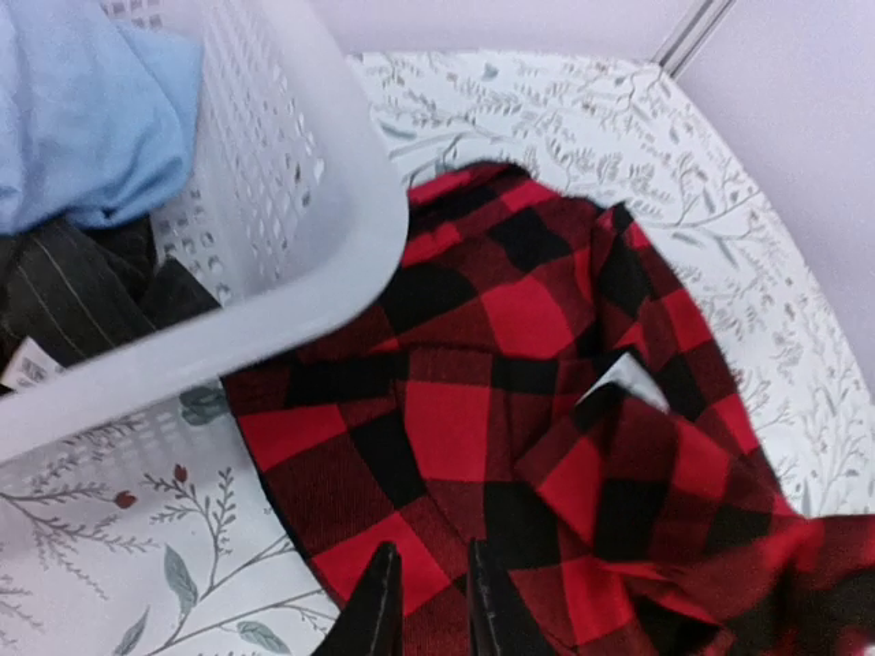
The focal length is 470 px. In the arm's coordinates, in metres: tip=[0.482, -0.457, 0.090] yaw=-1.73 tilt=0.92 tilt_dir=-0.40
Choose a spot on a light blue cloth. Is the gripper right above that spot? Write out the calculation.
Light blue cloth: pixel (99, 92)
Spot straight below the gripper: (376, 544)
Gap right in the image ~ -0.149 m
Gap up in the image ~ 0.169 m
Image right, in the arm's axes = (cos(yaw), sin(yaw)) = (cos(-1.73), sin(-1.73)) = (-0.159, -0.987)
Image up, in the arm's axes = (-sin(yaw), cos(yaw)) = (0.987, -0.159)
Move = gap right * image right + gap up * image up = -0.149 * (-0.159, -0.987) + 0.169 * (0.987, -0.159) = (0.190, 0.120) m
Target = tip + move = (0.482, -0.457) + (0.190, 0.120) = (0.672, -0.337) m
Distance to move = sqrt(0.190**2 + 0.120**2) = 0.225 m
Lined up (within 0.02 m)? 0.225 >= 0.02, so no
